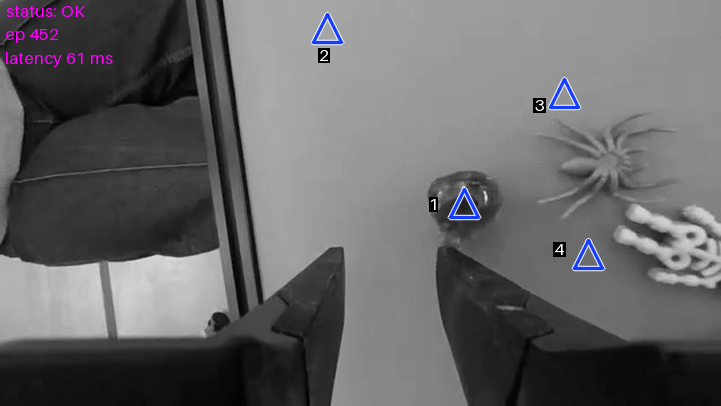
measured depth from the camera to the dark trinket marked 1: 4 in
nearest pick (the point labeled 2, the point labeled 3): the point labeled 3
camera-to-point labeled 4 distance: 4 in
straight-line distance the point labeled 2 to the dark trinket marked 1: 3 in
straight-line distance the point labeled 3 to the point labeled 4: 2 in
